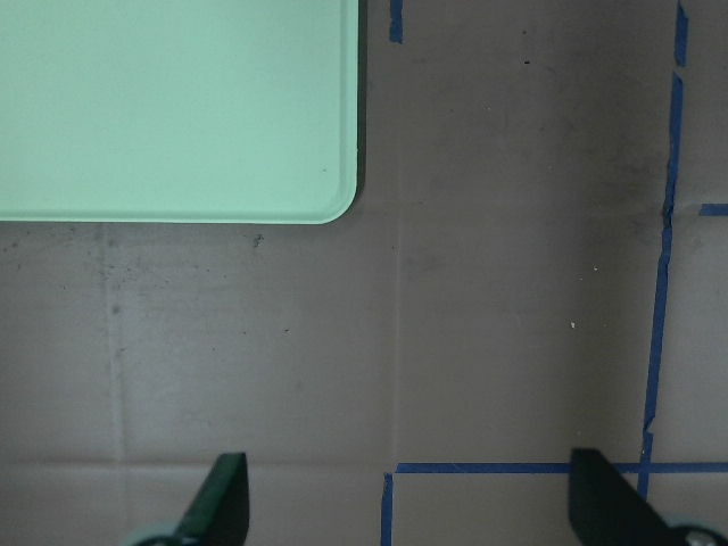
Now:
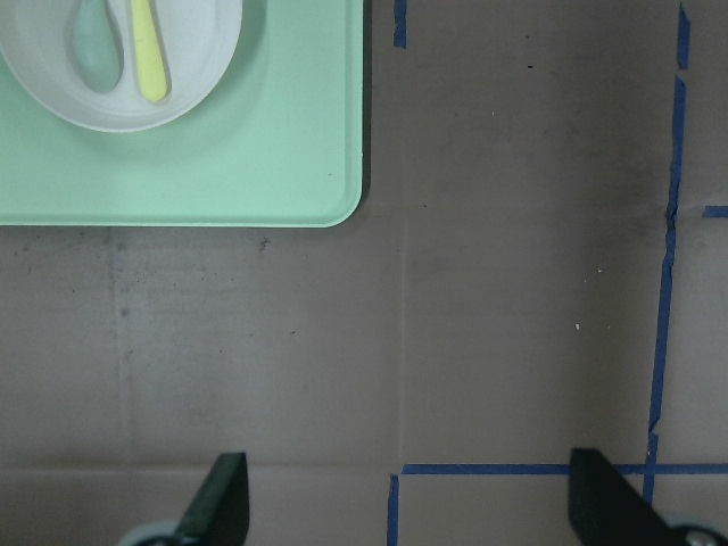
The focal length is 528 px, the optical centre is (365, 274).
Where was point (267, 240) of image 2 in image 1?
[261, 237]
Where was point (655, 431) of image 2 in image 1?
[650, 430]
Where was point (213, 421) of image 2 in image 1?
[205, 419]
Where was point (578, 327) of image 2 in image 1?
[573, 325]
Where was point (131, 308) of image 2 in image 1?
[122, 306]
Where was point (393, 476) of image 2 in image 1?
[387, 474]
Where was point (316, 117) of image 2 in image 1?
[311, 112]
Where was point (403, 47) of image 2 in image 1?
[399, 41]
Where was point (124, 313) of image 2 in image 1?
[115, 310]
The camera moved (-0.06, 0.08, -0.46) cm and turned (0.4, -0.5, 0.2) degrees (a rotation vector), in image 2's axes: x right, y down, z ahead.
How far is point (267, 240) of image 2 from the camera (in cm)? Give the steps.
In image 1: (261, 237)
Lens distortion: small
With the camera's turn undone = (261, 237) rotated by (-0.4, 0.5, -0.2) degrees = (266, 241)
Parallax in x = 266 - 267 = -1 px, too small to triangulate
Depth by eye ~ 45.5 cm
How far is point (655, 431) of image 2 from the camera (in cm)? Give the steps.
In image 1: (650, 430)
Lens distortion: small
With the camera's turn undone = (650, 430) rotated by (-0.4, 0.5, -0.2) degrees = (657, 434)
Parallax in y = 434 - 431 = 3 px, too small to triangulate
Depth by eye ~ 48.1 cm
